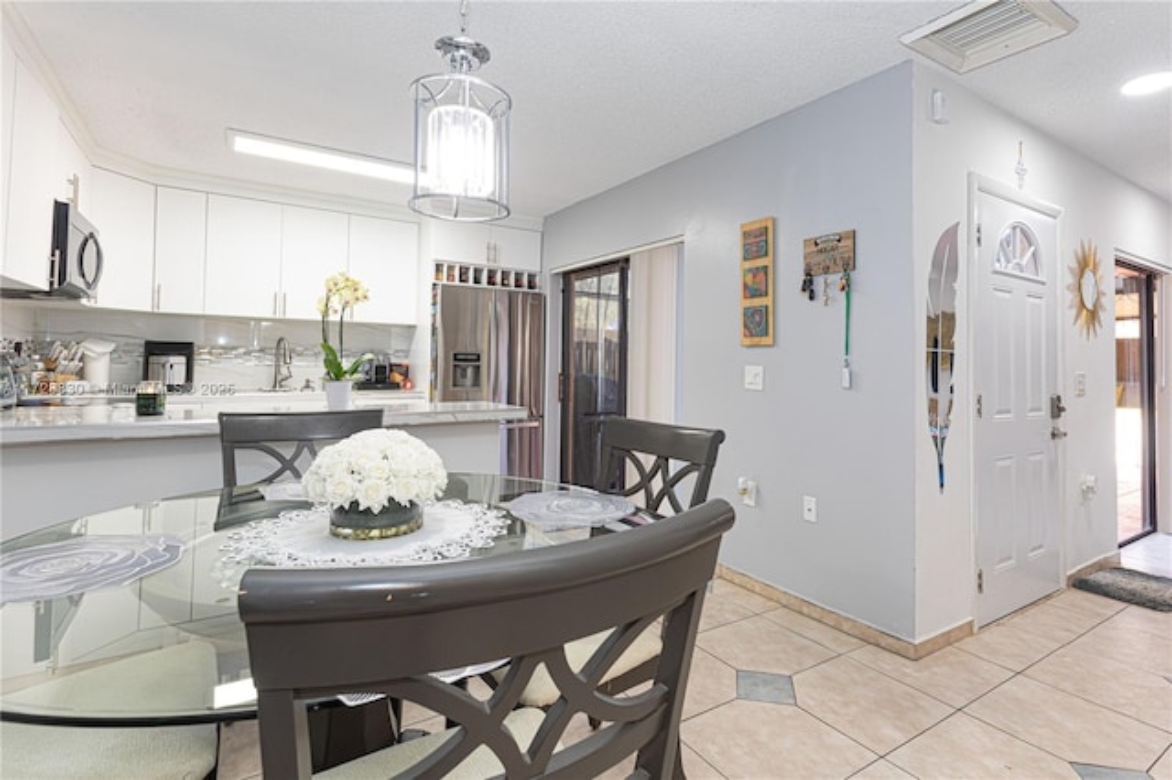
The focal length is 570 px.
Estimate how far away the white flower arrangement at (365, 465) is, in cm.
115.4
